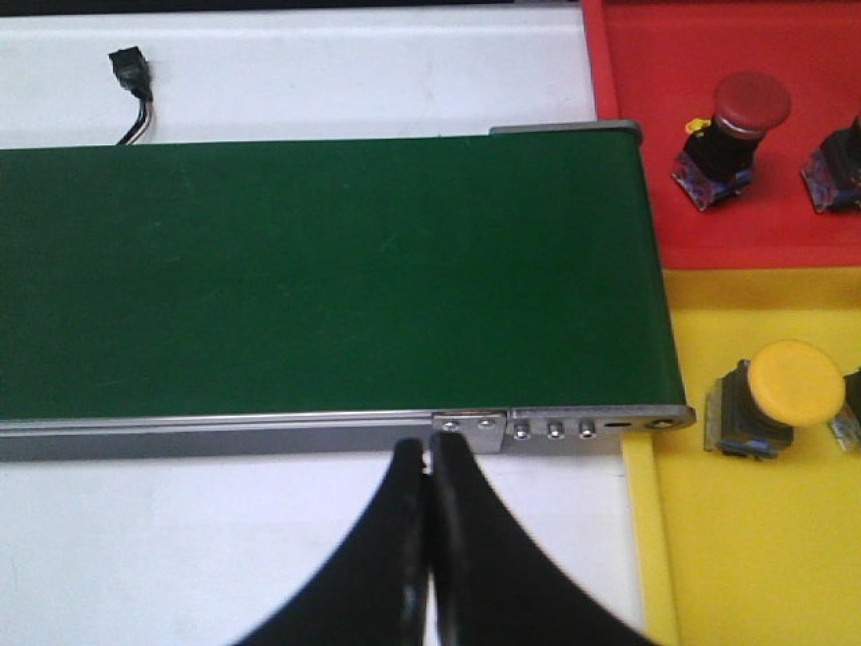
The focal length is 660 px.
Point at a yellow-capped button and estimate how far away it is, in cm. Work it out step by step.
Position in the image: (780, 396)
Edge pixels: (796, 339), (796, 427)
Apparent size = 427 - 339 = 88 px
Real size ≈ 3.8 cm
Depth = focal length × real size / apparent size = 660 × 3.8 / 88 = 28.5 cm
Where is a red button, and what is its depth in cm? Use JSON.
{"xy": [733, 128], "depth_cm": 34.4}
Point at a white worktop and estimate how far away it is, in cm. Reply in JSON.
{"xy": [163, 552], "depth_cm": 33.2}
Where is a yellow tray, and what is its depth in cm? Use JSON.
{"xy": [754, 540], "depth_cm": 32.2}
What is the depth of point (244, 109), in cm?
45.3
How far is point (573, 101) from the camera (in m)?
0.446
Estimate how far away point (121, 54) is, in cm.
45.6
